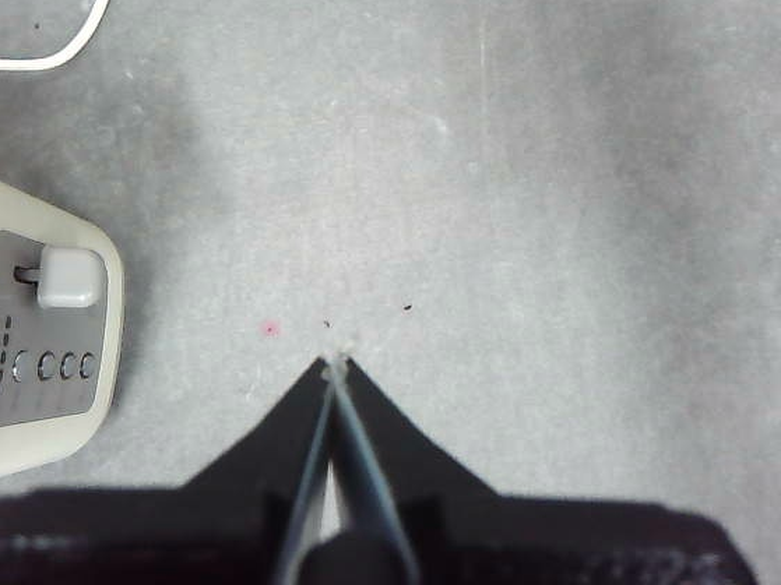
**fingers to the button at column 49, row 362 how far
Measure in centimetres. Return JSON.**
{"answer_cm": 21.7}

